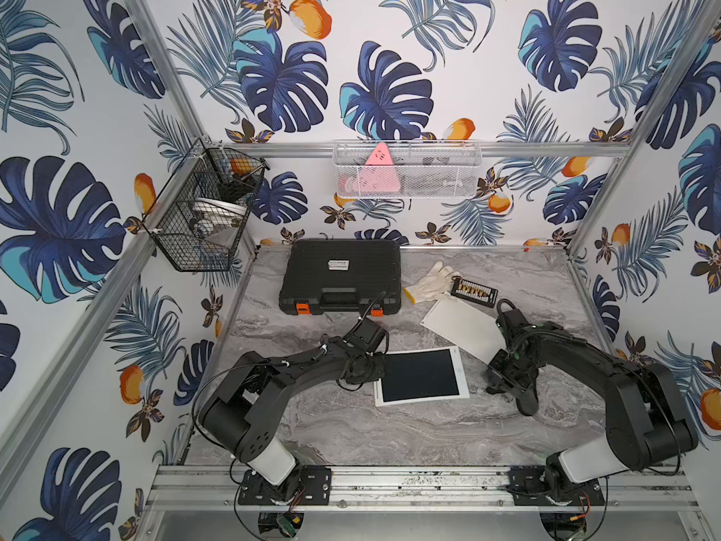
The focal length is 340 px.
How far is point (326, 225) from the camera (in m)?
1.218
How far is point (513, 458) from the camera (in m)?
0.807
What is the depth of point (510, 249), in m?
1.270
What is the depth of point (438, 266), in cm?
118.0
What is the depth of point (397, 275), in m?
1.087
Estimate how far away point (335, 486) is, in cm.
77.3
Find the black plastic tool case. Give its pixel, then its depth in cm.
(327, 277), 107.7 cm
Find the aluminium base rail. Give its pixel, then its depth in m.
(208, 486), 0.771 m
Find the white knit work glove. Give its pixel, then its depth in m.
(437, 281), 1.140 m
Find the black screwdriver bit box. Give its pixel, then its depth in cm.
(485, 295), 108.8 cm
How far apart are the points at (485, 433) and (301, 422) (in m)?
0.467
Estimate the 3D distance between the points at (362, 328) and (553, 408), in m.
0.548
